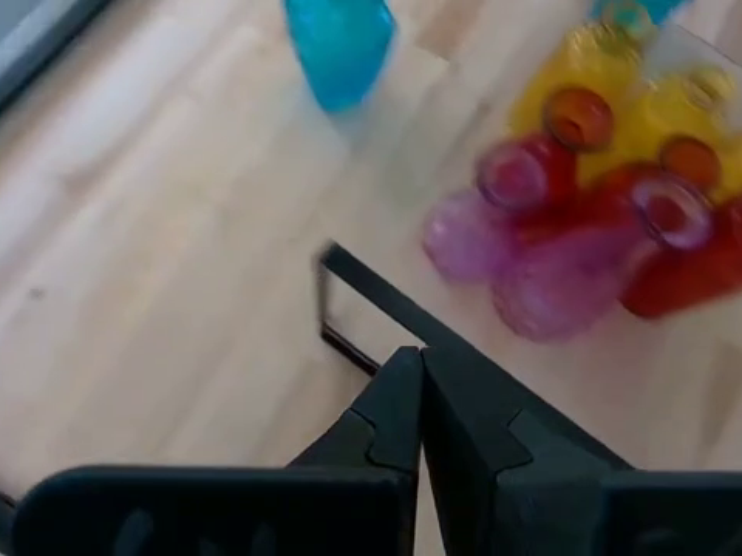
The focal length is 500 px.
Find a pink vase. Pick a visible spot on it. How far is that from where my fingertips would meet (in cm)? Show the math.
Where the fingertips would meet: pixel (425, 369), depth ≈ 11.0 cm
Pink vase: pixel (558, 288), depth ≈ 31.3 cm
Ahead = object depth - fingertip depth = 31.3 - 11.0 = 20.3 cm
Right of the fingertips ≈ 10.3 cm
Down from the fingertips ≈ -1.5 cm
Total distance = √(ahead² + right² + down²) = √(20.3² + 10.3² + (-1.5)²) = 22.8 cm
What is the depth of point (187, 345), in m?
0.36
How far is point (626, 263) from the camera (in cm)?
27.7
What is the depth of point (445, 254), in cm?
31.7
